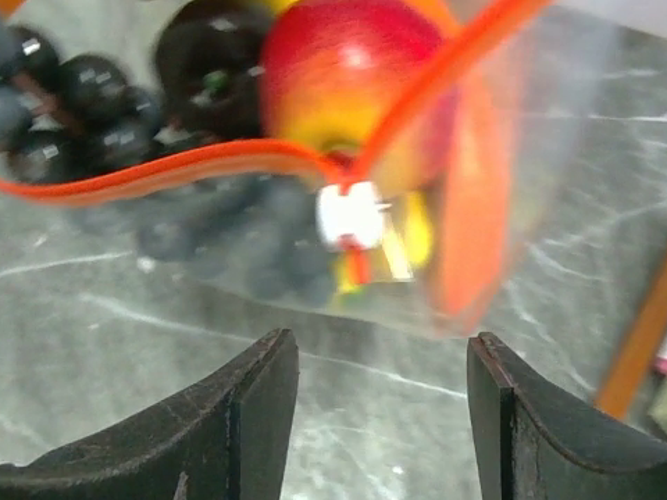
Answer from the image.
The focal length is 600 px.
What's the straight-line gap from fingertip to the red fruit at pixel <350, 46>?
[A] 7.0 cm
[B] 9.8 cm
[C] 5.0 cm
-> B
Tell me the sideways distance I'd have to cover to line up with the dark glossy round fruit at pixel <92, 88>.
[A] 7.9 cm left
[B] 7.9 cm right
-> A
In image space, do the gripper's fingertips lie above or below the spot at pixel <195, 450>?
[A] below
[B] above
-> B
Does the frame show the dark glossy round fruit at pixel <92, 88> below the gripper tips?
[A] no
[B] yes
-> A
